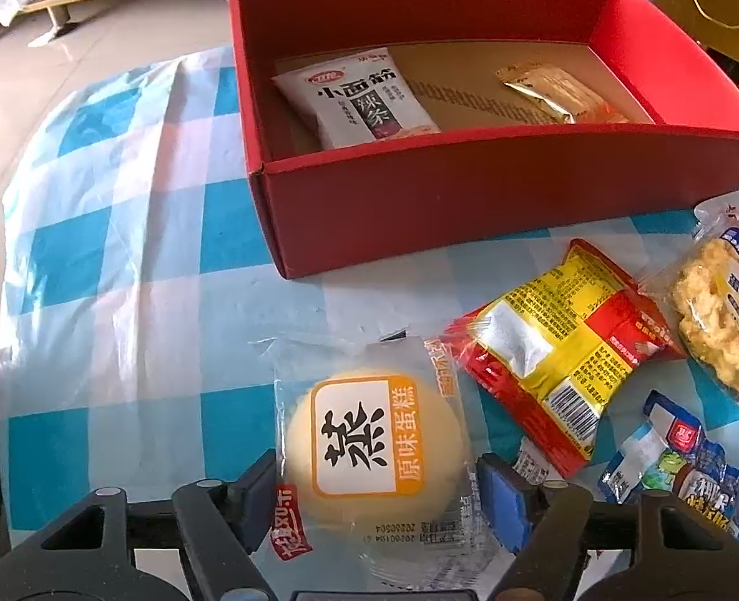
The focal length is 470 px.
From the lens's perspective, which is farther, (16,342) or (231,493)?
(16,342)

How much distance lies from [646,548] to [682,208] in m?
0.233

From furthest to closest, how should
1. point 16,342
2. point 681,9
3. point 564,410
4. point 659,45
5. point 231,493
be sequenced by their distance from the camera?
point 681,9, point 659,45, point 16,342, point 564,410, point 231,493

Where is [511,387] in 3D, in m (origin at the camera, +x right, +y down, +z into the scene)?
(0.053, 0.032, 0.167)

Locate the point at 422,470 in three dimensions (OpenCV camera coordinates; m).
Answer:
(0.014, 0.045, 0.118)

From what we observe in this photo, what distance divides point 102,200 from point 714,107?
0.364 metres

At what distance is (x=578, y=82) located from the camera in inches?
10.02

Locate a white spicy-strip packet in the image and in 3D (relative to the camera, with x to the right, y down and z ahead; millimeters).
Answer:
[356, 99], at (-8, -104, 226)

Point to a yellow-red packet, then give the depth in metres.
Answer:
(562,346), 0.164 metres

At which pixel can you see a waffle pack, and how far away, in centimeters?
(730, 321), 16.2 centimeters

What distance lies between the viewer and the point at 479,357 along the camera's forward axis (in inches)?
6.82

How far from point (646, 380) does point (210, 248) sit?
20.6 centimetres

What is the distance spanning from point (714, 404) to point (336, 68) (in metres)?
0.264

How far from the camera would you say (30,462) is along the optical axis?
159 millimetres

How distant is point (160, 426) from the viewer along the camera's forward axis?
16.8cm

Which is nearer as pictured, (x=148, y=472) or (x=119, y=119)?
(x=148, y=472)

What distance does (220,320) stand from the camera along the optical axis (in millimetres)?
189

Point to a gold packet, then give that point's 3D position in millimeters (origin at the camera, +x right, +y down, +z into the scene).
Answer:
(555,93), at (111, -129, 249)

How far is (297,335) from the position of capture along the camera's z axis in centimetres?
18.6

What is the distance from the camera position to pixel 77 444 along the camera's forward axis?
16.4 cm

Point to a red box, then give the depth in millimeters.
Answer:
(512, 196), 183 millimeters

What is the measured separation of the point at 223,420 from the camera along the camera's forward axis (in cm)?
17.0
